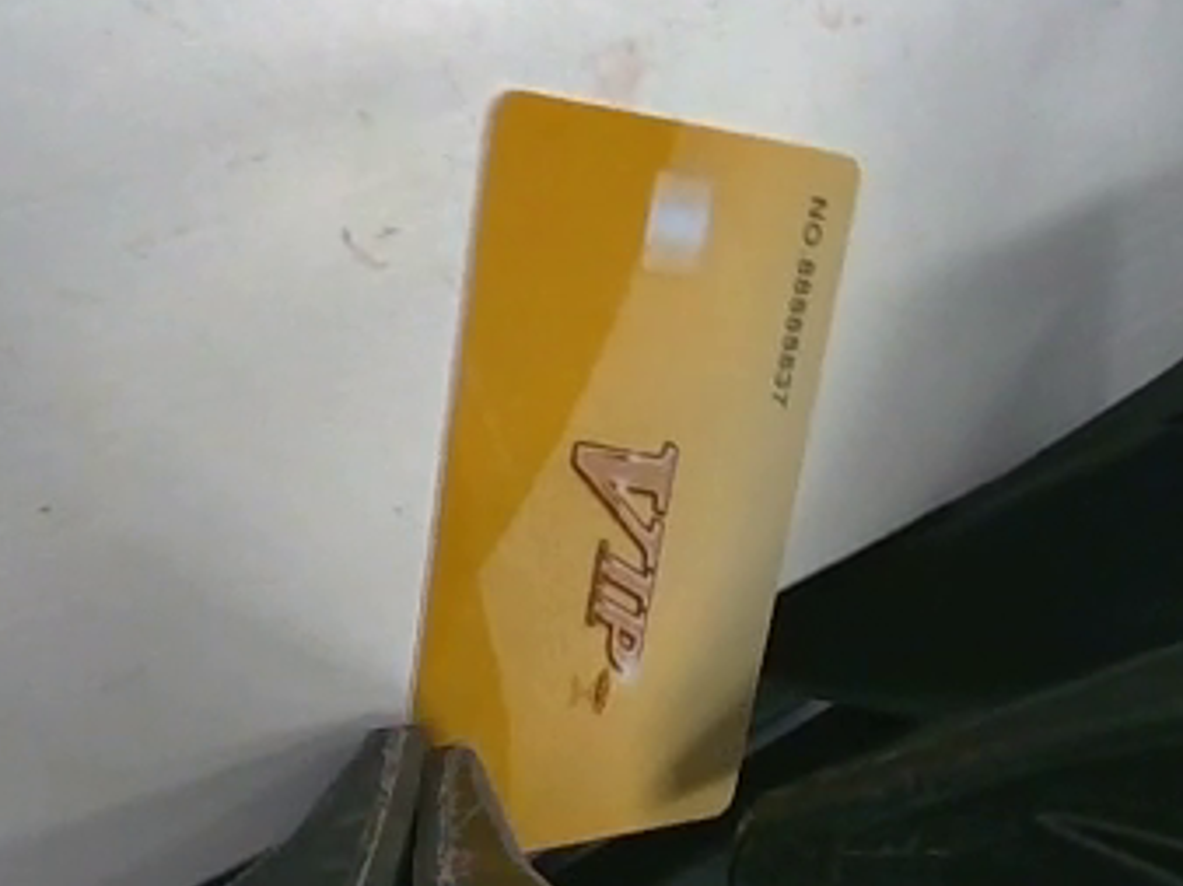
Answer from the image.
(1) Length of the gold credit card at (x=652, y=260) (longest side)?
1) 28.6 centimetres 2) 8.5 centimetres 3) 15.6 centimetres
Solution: 2
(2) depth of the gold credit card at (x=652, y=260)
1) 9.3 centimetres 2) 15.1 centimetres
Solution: 2
